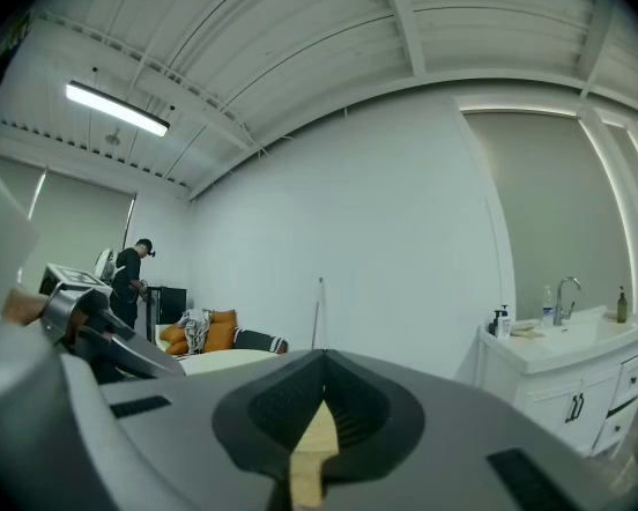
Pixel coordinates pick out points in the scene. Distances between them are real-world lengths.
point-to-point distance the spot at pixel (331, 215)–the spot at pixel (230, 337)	1.41 metres
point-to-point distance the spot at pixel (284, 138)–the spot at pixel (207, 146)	1.02 metres
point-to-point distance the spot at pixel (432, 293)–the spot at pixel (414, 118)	1.29 metres
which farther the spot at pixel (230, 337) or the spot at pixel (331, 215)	the spot at pixel (230, 337)
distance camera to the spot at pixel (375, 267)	1.04 metres
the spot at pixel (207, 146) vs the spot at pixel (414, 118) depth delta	0.78 metres
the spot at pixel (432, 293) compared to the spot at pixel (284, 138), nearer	the spot at pixel (432, 293)
